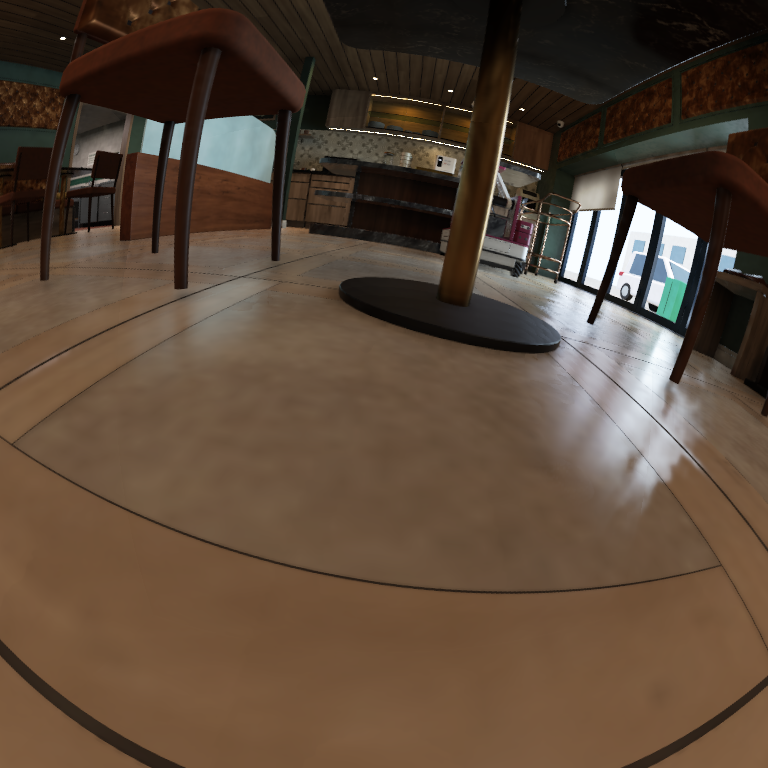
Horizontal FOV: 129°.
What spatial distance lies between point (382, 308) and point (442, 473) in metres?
0.32

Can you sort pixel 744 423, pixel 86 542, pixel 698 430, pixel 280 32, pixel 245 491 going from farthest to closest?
pixel 280 32 → pixel 744 423 → pixel 698 430 → pixel 245 491 → pixel 86 542

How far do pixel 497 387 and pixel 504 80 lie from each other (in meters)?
0.55

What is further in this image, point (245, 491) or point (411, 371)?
point (411, 371)

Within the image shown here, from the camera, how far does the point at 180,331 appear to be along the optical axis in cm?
31.6

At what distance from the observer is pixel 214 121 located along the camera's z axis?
1.64 m

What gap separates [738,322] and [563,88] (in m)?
1.65

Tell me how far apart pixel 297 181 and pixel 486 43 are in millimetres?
4833

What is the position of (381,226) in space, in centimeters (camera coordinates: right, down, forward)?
(-2.5, -159.1, 319.9)

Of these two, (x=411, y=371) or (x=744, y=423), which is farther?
(x=744, y=423)

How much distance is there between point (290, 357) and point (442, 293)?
371 millimetres

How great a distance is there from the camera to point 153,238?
2.478ft

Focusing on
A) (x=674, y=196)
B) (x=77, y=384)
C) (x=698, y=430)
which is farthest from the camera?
(x=674, y=196)

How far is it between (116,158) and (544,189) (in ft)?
18.37

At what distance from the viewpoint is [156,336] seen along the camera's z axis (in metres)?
0.29

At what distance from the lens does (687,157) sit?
371 mm

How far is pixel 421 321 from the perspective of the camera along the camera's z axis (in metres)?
0.43

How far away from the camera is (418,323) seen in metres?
0.43

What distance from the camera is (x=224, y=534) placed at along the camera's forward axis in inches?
4.91

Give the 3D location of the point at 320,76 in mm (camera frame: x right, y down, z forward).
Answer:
(-883, -4277, 3325)

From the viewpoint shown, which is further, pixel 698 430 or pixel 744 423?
pixel 744 423

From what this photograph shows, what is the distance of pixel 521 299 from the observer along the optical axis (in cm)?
102.8

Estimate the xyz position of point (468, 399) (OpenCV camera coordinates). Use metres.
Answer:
(0.072, 0.013, 0.284)
